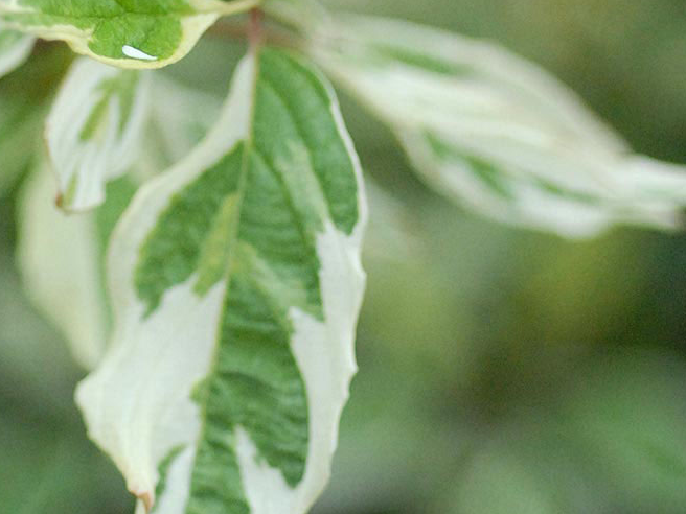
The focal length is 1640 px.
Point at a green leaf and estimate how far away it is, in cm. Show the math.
Position in the image: (505, 132)
Edge pixels: (314, 41), (681, 219)
Apparent span = √((681 - 314)² + (219 - 41)²) = 408 px
Actual span ≈ 5.7 cm
Distance = focal length · actual span / apparent span = 1640 · 5.7 / 408 = 22.9 cm
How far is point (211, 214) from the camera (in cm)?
19.5
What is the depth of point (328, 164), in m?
0.189
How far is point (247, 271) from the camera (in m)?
0.192
